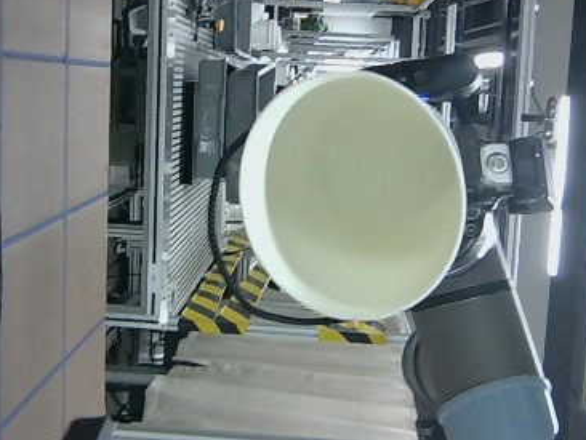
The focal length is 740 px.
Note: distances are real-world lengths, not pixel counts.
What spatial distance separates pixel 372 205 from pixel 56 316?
2.074ft

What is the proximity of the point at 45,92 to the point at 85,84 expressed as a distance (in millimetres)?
106

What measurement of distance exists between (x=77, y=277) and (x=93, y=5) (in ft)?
1.130

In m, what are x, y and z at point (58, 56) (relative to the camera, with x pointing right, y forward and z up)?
(-0.268, 0.829, 0.186)

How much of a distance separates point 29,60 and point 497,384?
0.576 meters

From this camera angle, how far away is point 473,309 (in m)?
0.442

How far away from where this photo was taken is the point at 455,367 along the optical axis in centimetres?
44.3

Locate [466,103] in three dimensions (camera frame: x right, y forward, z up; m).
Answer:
(0.108, 0.456, 0.073)

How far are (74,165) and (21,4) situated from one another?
0.233 metres

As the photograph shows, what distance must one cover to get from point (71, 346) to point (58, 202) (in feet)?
0.655

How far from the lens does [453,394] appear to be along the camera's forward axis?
0.442 metres

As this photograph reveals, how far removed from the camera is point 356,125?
0.366 metres

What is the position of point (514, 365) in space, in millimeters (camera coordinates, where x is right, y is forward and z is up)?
(127, 434, -83)

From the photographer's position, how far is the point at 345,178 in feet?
1.230

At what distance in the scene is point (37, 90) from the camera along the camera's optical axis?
2.590ft

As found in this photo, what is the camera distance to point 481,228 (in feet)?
1.379

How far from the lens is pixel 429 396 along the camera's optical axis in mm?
458

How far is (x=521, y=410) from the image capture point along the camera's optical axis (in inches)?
17.04

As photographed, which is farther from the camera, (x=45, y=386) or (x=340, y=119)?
(x=45, y=386)
